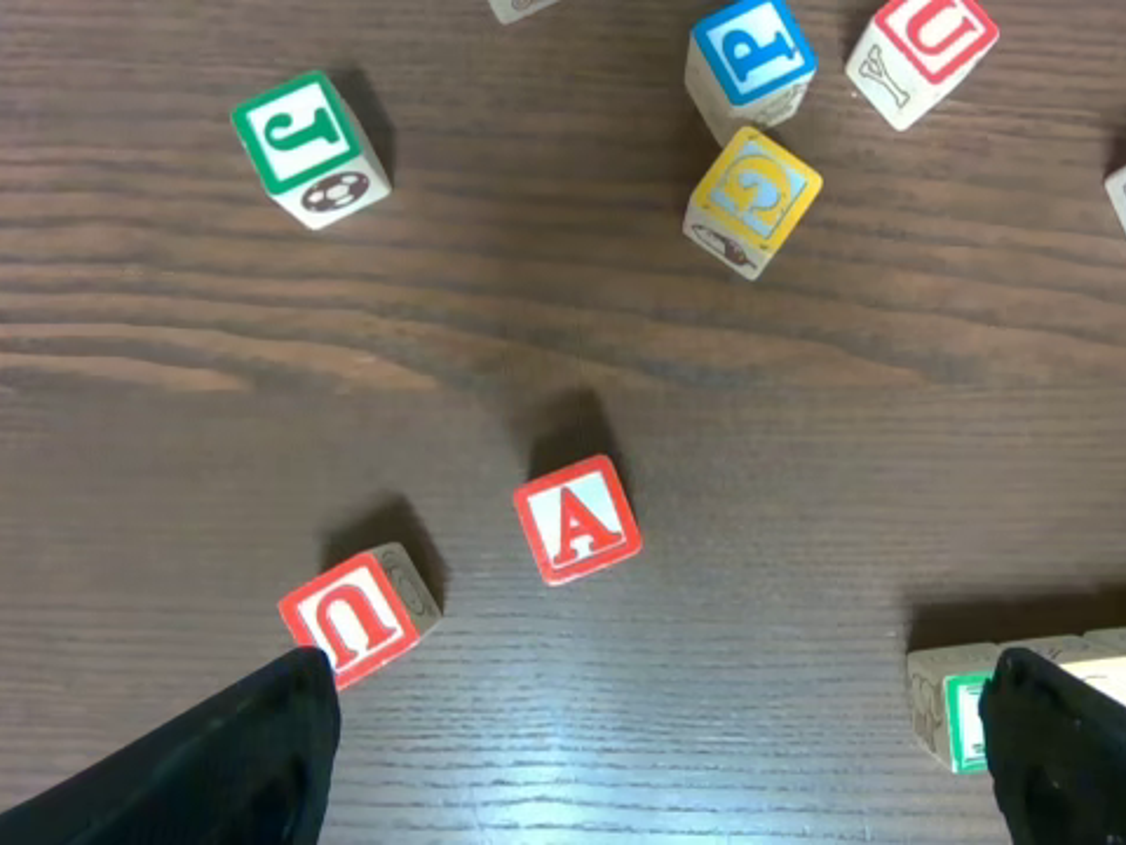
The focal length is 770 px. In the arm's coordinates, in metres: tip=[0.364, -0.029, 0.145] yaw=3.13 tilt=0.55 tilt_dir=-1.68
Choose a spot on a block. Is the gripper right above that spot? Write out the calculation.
Block: pixel (575, 517)
Where the gripper would land: (620, 572)
Error right in the picture ≈ -0.013 m
Error up in the picture ≈ 0.019 m
Picture right, in the arm's axes = (cos(yaw), sin(yaw)) = (cos(3.13), sin(3.13)) = (-1.000, 0.012)
Picture up, in the arm's axes = (-sin(yaw), cos(yaw)) = (-0.012, -1.000)
Move = error right × picture right + error up × picture up = -0.013 × (-1.000, 0.012) + 0.019 × (-0.012, -1.000) = (0.013, -0.019) m
Target = tip + move = (0.364, -0.029) + (0.013, -0.019) = (0.377, -0.048) m
Length of the move = √(0.013² + (-0.019)²) = 0.023 m
Lined up (within 0.02 m)? 0.023 ≥ 0.02, so no
